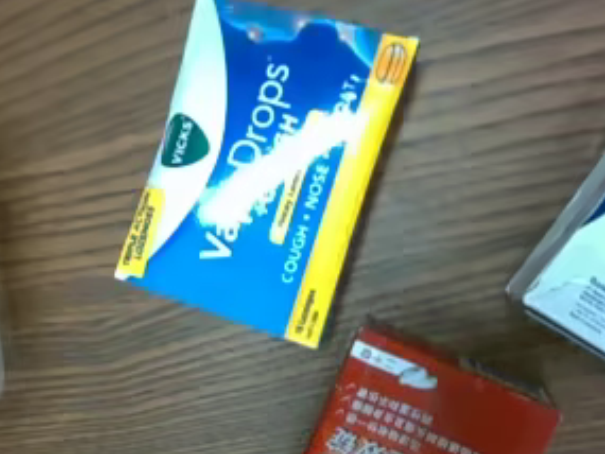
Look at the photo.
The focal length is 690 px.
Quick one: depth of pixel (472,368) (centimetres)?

approx. 24.7 centimetres

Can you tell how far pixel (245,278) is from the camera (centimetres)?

approx. 24.8 centimetres

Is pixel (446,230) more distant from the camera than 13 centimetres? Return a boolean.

true

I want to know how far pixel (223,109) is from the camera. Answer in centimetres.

approx. 24.7 centimetres

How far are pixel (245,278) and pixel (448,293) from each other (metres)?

approx. 0.078 metres

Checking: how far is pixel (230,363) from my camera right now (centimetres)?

approx. 27.9 centimetres

